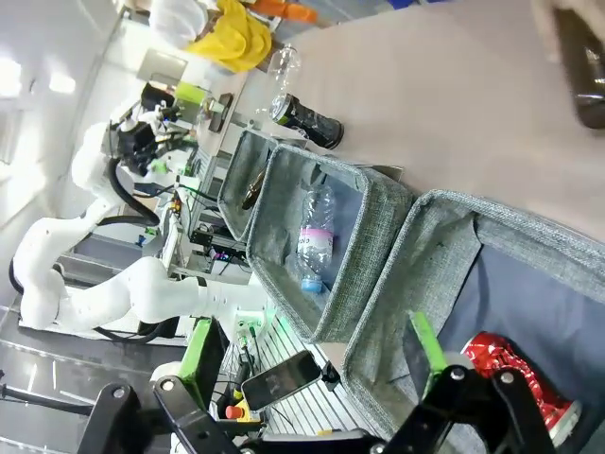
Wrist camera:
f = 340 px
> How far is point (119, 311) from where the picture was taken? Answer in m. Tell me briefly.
The z-distance from the camera to point (119, 311) is 0.781 m.
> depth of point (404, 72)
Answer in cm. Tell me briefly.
The camera sees point (404, 72) at a depth of 49.2 cm.
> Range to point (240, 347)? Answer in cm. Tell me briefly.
Point (240, 347) lies at roughly 98.9 cm from the camera.
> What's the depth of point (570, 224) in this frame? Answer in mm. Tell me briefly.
Seen from the camera, point (570, 224) lies at a depth of 241 mm.
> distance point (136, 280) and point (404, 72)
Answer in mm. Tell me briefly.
Taking depth into account, point (136, 280) and point (404, 72) are 767 mm apart.
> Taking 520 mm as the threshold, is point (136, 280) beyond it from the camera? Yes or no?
yes
